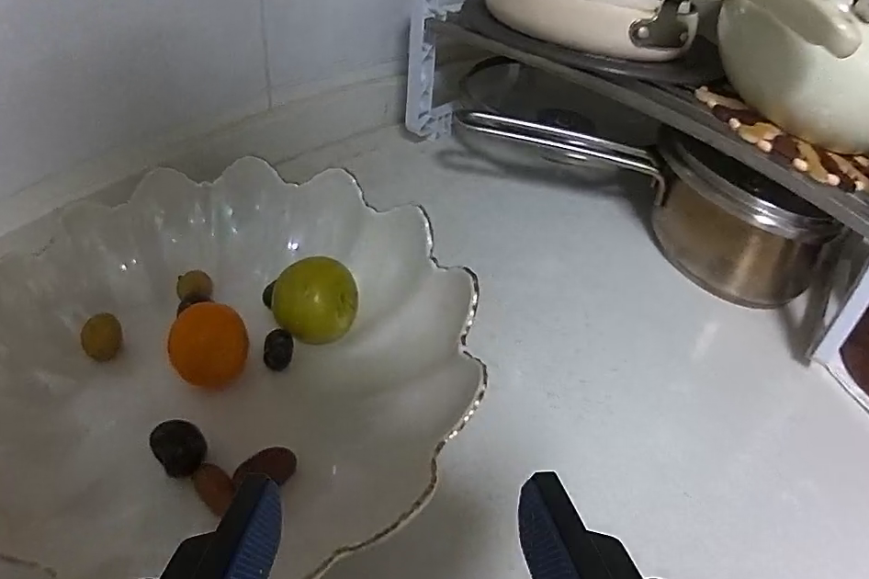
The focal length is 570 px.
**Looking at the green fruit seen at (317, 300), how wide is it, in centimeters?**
About 4.6 centimeters

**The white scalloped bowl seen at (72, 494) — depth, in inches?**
About 9.6 inches

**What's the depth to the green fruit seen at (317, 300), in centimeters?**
About 29.8 centimeters

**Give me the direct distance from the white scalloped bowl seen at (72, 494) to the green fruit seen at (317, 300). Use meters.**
About 0.167 meters

